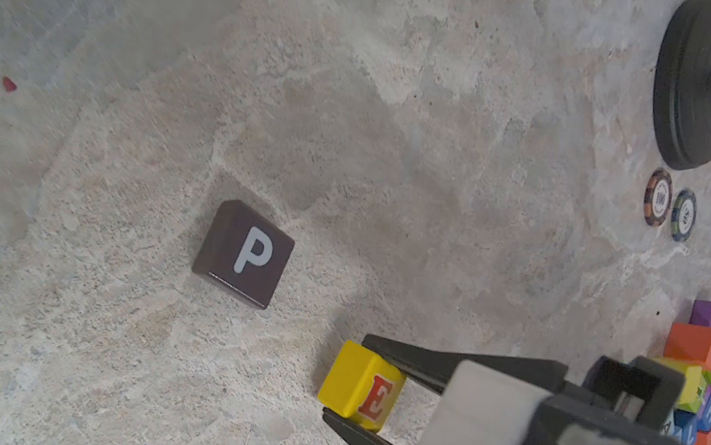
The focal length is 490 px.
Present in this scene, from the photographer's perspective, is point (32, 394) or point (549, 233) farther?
point (549, 233)

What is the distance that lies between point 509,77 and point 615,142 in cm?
12.7

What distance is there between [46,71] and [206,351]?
105mm

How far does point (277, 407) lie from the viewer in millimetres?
205

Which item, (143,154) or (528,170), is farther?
(528,170)

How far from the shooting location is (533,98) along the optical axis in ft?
1.05

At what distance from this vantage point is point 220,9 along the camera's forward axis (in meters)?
0.19

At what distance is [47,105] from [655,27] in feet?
1.33

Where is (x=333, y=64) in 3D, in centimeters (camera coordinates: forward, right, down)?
(22.3, -1.2, -6.0)

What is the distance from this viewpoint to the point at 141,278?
0.542 ft

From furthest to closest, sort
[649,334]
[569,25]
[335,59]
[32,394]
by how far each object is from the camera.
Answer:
1. [649,334]
2. [569,25]
3. [335,59]
4. [32,394]

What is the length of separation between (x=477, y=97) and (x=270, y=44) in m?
0.13

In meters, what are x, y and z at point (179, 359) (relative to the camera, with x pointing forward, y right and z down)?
(0.174, -0.068, 0.049)

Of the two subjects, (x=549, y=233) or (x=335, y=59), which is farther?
(x=549, y=233)

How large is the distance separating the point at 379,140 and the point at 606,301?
0.821ft

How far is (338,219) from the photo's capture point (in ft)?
0.74

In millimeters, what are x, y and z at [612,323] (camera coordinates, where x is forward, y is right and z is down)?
(408, 189, 76)

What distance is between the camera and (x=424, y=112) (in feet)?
0.85

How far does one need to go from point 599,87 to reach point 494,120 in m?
0.11

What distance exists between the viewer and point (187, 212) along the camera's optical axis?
0.581 ft

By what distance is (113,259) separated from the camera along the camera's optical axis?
0.16m

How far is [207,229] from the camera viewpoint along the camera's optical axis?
18.2 cm

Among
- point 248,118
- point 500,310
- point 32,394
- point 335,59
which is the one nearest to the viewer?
point 32,394
